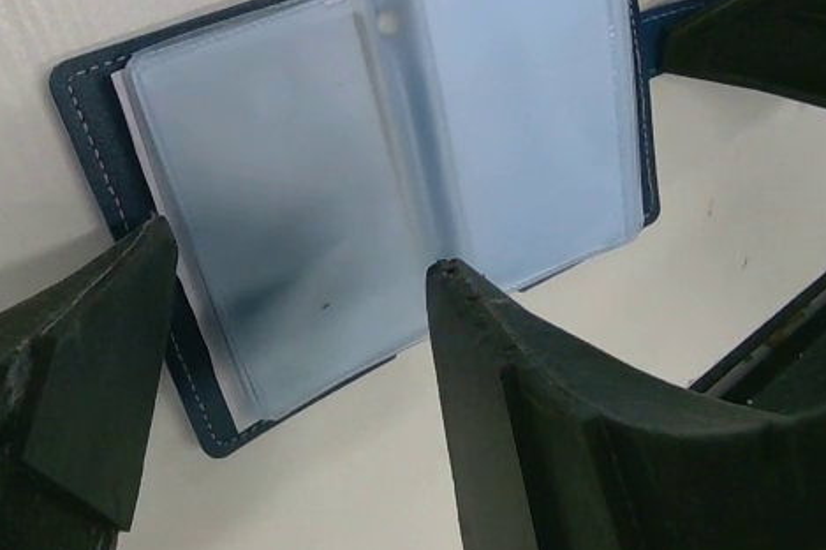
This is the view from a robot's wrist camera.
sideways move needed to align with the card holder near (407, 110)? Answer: right: 0.026 m
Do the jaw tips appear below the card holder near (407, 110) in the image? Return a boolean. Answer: true
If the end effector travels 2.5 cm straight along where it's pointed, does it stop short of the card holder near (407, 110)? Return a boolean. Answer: true
